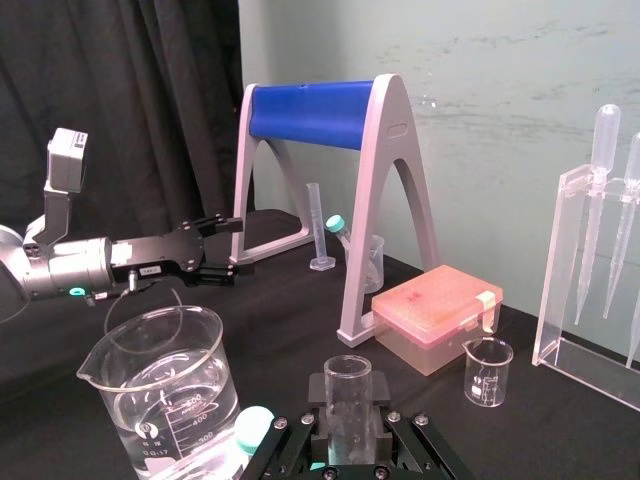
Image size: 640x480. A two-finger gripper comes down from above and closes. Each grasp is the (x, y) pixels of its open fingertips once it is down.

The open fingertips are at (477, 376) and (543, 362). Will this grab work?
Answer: No

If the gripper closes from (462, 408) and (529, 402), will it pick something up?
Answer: No

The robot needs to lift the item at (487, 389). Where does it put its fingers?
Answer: [[448, 368], [522, 383]]

